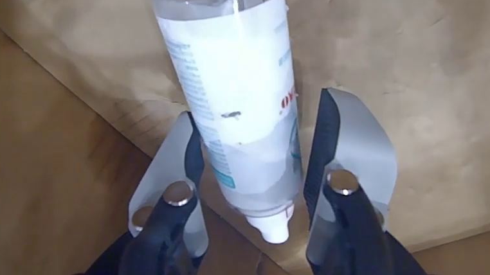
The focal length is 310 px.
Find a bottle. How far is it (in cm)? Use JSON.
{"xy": [223, 17], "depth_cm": 8.1}
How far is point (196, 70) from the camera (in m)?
0.094
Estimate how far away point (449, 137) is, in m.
0.155
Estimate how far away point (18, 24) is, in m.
0.124
